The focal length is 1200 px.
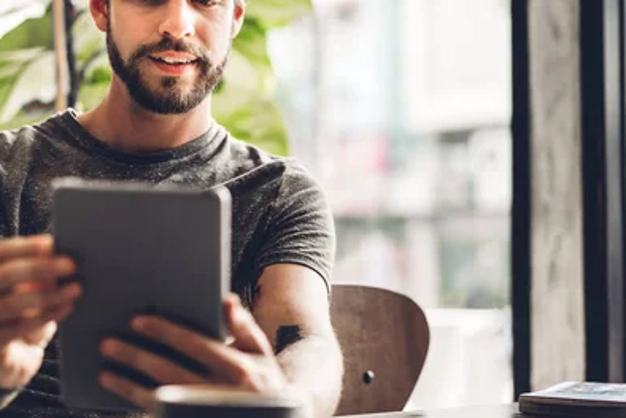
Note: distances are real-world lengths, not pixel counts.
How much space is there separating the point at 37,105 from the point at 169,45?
122 centimetres

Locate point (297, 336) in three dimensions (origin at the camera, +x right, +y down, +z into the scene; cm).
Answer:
(-2, 16, 149)

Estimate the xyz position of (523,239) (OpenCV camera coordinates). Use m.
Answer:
(0.44, 0.06, 2.54)

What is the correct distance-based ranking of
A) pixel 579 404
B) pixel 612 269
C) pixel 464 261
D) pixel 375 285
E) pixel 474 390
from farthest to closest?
pixel 464 261
pixel 474 390
pixel 612 269
pixel 375 285
pixel 579 404

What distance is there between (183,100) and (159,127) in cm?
6

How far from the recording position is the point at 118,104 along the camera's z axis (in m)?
1.77

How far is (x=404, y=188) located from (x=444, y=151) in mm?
468

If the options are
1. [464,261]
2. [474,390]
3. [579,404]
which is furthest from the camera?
[464,261]

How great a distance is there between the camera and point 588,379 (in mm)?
2457

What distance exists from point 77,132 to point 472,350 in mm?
2845

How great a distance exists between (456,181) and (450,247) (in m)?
0.40

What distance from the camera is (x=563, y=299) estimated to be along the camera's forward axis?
8.19 ft

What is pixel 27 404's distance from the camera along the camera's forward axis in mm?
1571

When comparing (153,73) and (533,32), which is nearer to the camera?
(153,73)

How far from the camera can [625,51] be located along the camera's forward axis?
2505mm

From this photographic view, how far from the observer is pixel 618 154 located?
8.15ft

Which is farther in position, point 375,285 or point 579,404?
point 375,285

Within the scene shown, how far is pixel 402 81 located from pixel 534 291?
508 centimetres

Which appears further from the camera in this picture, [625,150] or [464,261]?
[464,261]

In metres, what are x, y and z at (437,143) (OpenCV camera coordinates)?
(0.74, -0.39, 7.13)

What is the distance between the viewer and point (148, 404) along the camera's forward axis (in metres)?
0.99

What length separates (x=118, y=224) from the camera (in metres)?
0.98

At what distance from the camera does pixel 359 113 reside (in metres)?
7.54
